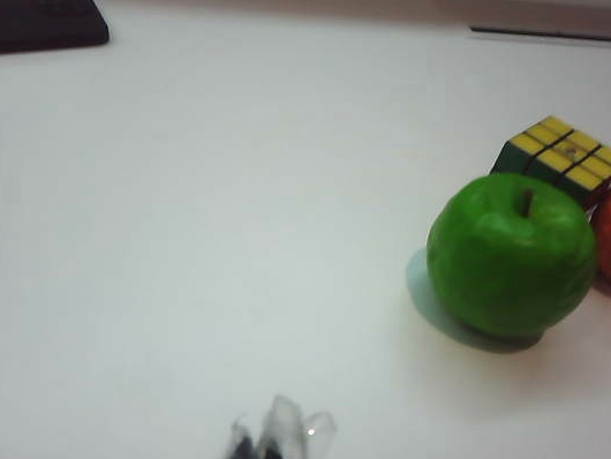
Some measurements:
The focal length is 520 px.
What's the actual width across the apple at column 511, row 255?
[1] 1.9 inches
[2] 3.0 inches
[2] 3.0 inches

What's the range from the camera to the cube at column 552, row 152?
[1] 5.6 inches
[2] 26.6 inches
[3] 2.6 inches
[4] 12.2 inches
[4] 12.2 inches

